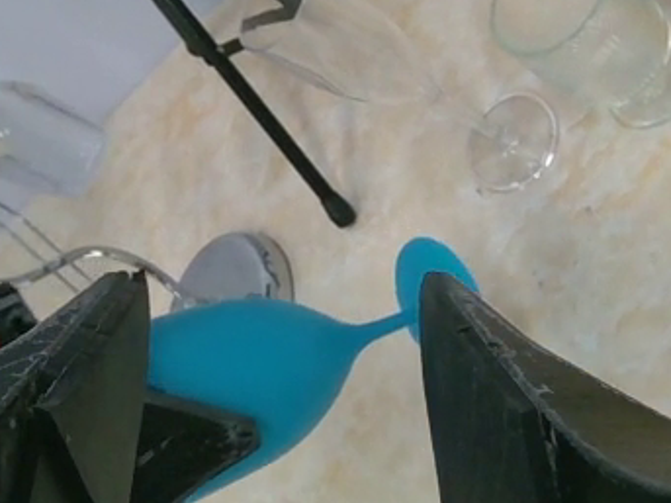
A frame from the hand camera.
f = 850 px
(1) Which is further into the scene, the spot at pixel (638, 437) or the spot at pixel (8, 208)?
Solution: spot at pixel (8, 208)
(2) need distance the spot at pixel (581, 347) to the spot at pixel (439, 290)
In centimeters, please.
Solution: 37.4
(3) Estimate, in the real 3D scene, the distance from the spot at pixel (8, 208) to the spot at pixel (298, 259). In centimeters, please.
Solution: 61.0
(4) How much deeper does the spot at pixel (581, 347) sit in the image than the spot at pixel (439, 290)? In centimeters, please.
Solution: 35.0
